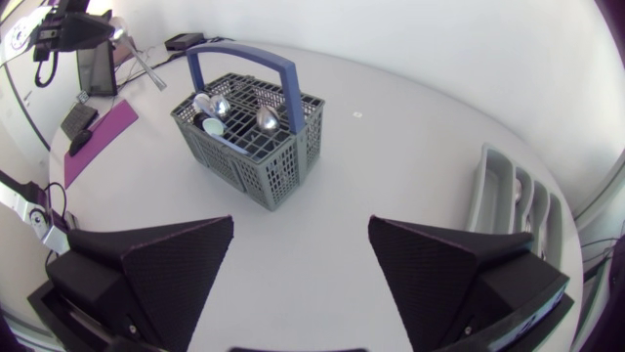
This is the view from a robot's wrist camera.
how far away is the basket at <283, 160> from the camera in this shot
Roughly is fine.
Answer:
28 cm
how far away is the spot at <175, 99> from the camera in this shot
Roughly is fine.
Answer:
57 cm
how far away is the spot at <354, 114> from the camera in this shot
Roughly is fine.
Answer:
48 cm
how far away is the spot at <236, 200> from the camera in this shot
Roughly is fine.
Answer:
35 cm
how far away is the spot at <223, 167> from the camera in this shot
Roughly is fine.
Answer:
33 cm
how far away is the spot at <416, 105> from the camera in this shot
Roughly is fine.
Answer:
51 cm
